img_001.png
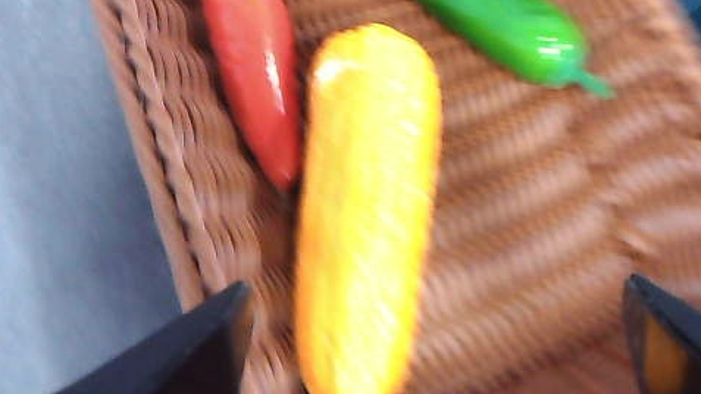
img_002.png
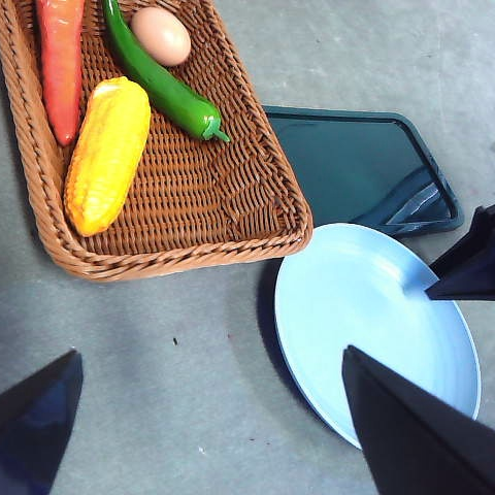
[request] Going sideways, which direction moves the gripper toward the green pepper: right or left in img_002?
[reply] Left
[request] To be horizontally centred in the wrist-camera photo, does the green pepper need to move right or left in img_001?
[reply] Left
